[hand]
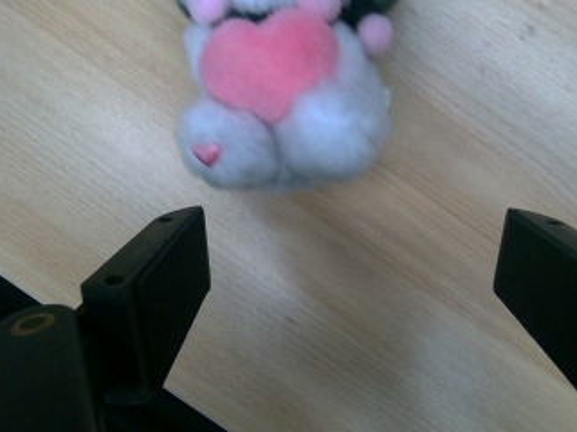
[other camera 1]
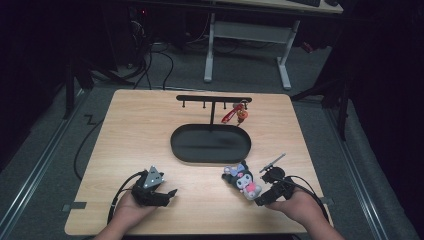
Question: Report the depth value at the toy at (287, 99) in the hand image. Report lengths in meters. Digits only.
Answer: 0.086

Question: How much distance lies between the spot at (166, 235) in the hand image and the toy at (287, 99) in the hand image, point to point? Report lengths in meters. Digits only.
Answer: 0.039

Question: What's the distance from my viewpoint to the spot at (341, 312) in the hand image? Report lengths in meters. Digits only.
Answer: 0.143

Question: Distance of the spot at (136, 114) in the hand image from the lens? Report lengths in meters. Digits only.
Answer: 0.146

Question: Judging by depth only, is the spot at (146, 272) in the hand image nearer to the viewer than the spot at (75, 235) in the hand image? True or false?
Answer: true

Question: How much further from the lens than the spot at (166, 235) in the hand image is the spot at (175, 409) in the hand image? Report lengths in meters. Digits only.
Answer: 0.078

